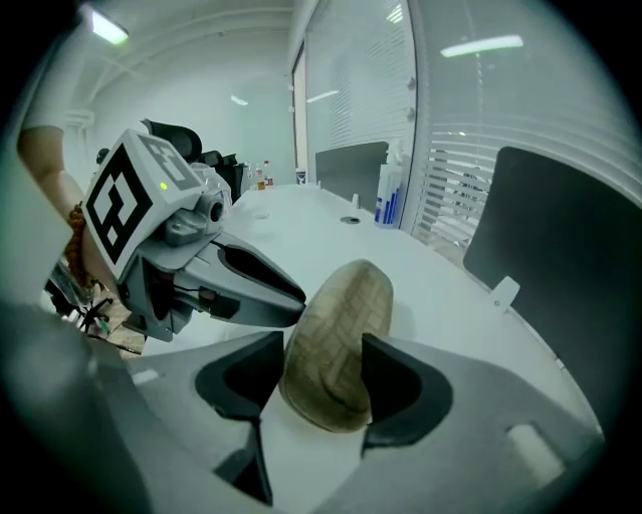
Query: Say the depth of the point at x=202, y=199. Use centimetres.
Result: 10.3
Query: How far into the scene is the point at x=314, y=363, counting from the camera? Use centimetres.
Result: 7.9
Query: Estimate depth: the point at x=250, y=288. Use centimetres.
Result: 10.6
Query: Checking: how far is the point at x=185, y=260 from the point at x=217, y=139? Use centimetres.
Result: 269.2
Query: How far away from the viewer does the point at x=217, y=139 sit? Use centimetres.
Result: 161.5
Query: Any idea how far the point at x=314, y=363 is from the point at x=250, y=288? Use centimetres.
Result: 6.8
Query: Depth reading at the point at x=190, y=259? Use centimetres.
Result: 8.5
